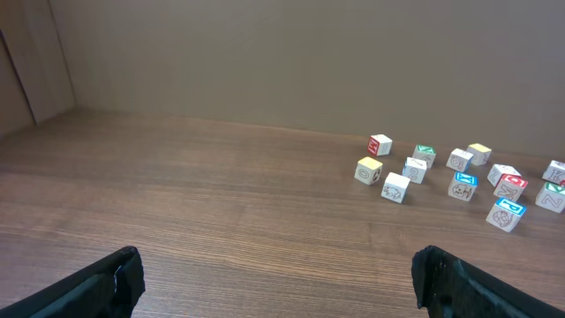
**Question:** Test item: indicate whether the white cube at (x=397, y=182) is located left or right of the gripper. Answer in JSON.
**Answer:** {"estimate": "right"}

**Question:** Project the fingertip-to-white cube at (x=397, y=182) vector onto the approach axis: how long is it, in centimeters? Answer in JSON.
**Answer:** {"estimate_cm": 28.5}

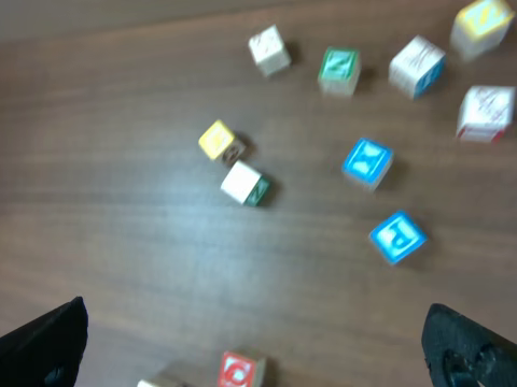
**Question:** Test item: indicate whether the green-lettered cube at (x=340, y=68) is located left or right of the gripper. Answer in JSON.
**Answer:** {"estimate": "right"}

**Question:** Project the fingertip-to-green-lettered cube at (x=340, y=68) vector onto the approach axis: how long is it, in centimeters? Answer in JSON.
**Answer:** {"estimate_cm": 26.5}

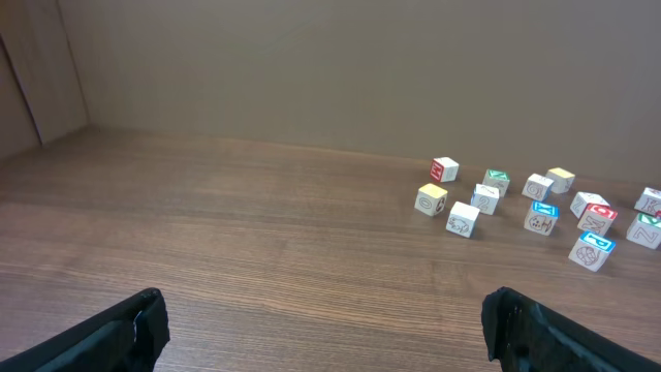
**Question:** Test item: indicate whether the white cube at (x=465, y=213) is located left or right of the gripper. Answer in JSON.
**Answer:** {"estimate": "right"}

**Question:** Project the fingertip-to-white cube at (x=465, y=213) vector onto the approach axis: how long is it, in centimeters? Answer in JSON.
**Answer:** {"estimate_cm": 28.5}

